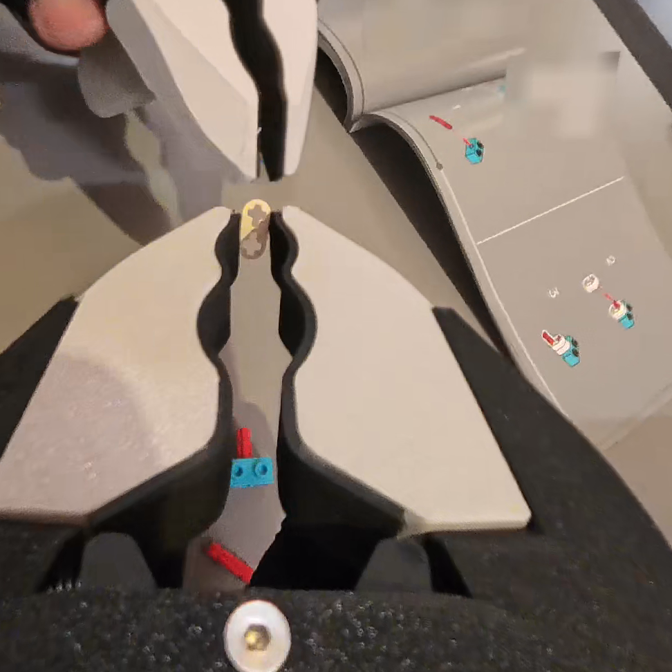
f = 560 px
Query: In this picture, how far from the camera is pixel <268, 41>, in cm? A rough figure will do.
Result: Pixel <268, 41> lies at roughly 14 cm from the camera.
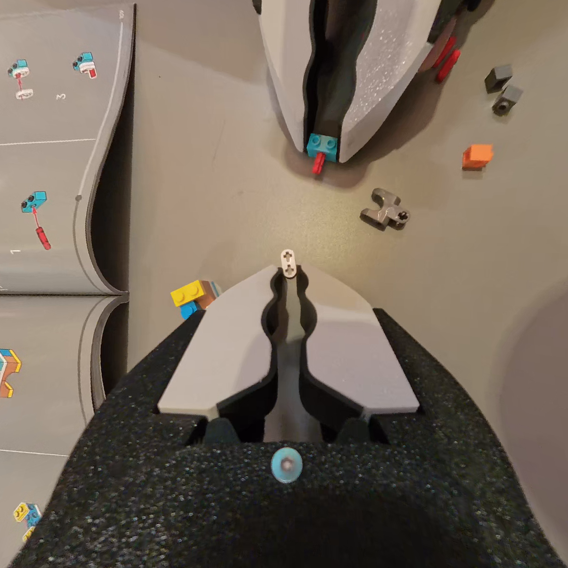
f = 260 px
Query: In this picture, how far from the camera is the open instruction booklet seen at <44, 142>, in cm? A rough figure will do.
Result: The open instruction booklet seen at <44, 142> lies at roughly 15 cm from the camera.
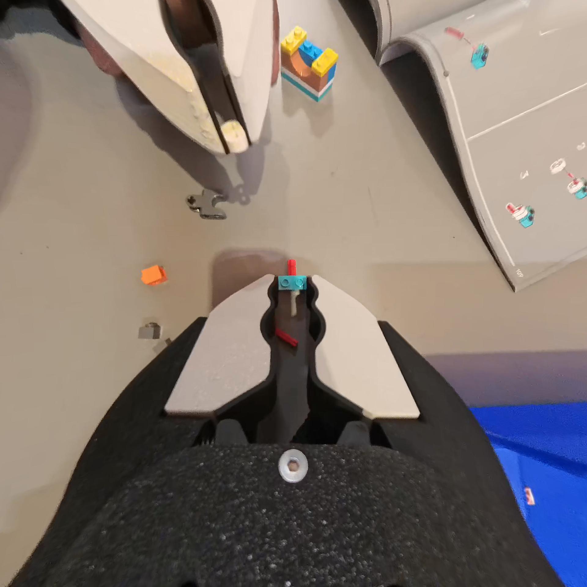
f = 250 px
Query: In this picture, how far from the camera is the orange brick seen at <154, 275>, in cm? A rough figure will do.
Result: The orange brick seen at <154, 275> lies at roughly 14 cm from the camera.
